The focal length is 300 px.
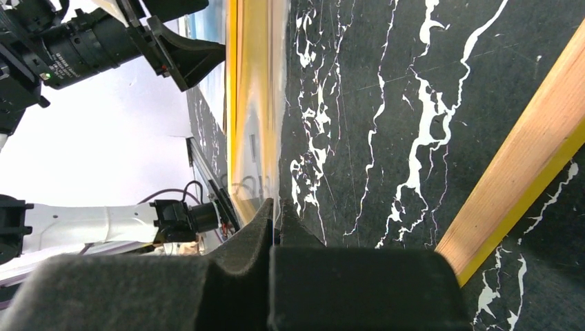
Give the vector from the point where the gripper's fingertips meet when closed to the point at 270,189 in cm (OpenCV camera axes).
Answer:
(-2.1, 0.9, 23.1)

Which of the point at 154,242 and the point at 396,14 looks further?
the point at 154,242

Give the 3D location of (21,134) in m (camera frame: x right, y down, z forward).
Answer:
(-0.623, -0.079, 0.679)

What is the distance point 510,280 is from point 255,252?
12.9 cm

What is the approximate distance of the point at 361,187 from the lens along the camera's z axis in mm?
220

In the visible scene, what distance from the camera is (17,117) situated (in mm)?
321

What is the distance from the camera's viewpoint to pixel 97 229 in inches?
20.03

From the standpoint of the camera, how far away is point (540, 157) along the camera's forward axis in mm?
110

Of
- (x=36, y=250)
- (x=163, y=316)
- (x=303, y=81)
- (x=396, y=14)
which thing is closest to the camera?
(x=163, y=316)

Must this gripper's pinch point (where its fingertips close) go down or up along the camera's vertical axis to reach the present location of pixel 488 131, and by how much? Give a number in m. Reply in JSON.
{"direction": "up", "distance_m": 0.034}

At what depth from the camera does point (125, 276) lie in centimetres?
3.1

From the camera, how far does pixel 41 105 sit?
32.8 centimetres

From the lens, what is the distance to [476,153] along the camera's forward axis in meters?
0.139

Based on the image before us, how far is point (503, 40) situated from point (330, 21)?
0.120m

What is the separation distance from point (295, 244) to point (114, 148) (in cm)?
85.6

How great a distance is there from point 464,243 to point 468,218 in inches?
0.52

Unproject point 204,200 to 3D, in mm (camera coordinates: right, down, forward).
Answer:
(-249, 89, 842)

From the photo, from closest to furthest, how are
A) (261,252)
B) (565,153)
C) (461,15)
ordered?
(261,252)
(565,153)
(461,15)

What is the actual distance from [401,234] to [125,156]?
0.822 metres

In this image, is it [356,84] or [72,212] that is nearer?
[356,84]

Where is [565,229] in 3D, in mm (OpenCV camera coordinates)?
(106, 24, 115)

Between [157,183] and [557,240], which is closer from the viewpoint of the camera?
[557,240]

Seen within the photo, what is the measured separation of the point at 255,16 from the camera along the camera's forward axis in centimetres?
30.9

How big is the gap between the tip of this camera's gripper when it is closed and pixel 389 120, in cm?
8.8

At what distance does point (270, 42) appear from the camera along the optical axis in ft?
0.978

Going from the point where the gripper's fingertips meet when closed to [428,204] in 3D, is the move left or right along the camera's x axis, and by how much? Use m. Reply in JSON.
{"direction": "right", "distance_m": 0.085}

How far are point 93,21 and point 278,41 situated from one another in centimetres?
19.7
